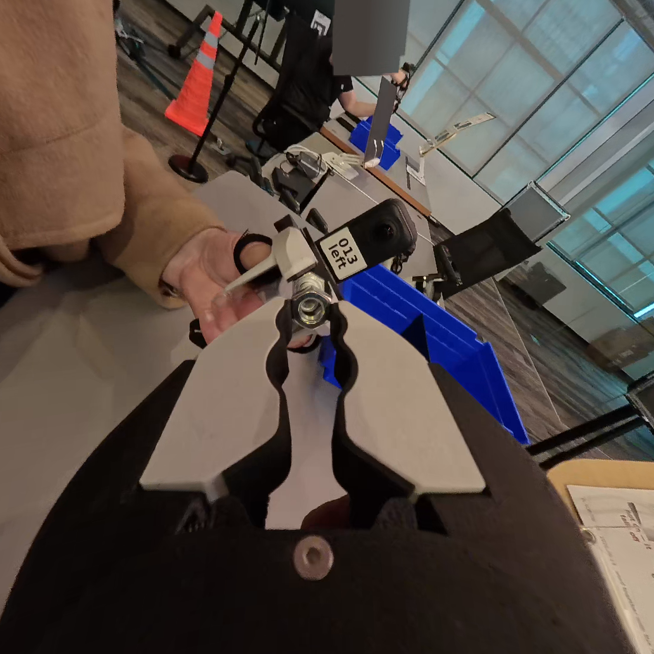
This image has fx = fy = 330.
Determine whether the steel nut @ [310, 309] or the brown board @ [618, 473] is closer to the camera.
the steel nut
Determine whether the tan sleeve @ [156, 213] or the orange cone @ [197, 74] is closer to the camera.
the tan sleeve
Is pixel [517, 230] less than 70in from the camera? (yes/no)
yes
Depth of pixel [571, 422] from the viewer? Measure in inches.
126.6in
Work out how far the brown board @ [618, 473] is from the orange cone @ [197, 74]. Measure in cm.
288.3cm
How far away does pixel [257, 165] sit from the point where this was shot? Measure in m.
0.800m
